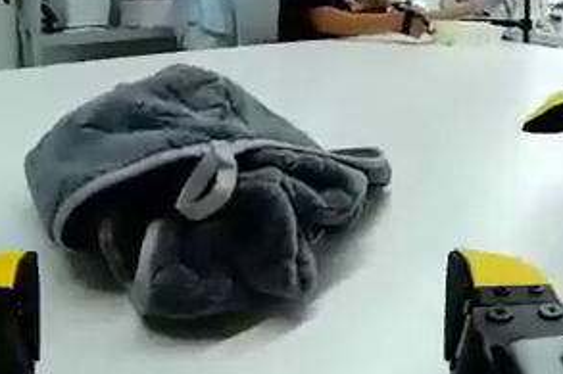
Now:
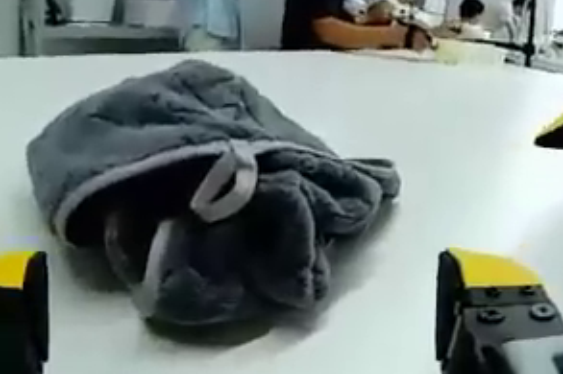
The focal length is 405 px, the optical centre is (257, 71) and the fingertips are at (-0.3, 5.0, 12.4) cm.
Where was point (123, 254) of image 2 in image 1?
[118, 254]
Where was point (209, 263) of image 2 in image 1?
[196, 258]
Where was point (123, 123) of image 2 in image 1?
[113, 130]
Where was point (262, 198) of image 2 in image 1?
[242, 195]
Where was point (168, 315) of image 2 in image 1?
[161, 310]
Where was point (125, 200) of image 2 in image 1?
[117, 203]
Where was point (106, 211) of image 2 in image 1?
[100, 215]
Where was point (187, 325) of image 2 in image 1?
[179, 318]
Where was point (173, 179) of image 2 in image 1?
[160, 181]
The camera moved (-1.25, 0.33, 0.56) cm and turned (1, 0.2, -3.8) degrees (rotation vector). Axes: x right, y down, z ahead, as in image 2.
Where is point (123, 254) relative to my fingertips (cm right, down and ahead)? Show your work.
Same point in image 1: (118, 254)
Lens distortion: too large to triangulate
Estimated depth ≈ 16.9 cm
Right of the camera ≈ -6.3 cm
Down from the camera ≈ 8.6 cm
Offset = (right, down, depth) - fingertips = (-6.3, 8.6, 16.9) - (-0.3, 5.0, 12.4) = (-6.0, 3.6, 4.5) cm
If I closed now, would that point be between the fingertips? no
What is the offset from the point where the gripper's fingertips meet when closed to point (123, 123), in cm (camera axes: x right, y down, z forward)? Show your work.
Same point in image 1: (113, 130)
Lens distortion: too large to triangulate
Estimated depth ≈ 20.6 cm
Right of the camera ≈ -7.1 cm
Down from the camera ≈ 2.8 cm
Offset = (right, down, depth) - fingertips = (-7.1, 2.8, 20.6) - (-0.3, 5.0, 12.4) = (-6.8, -2.2, 8.2) cm
If I closed now, would that point be between the fingertips? no
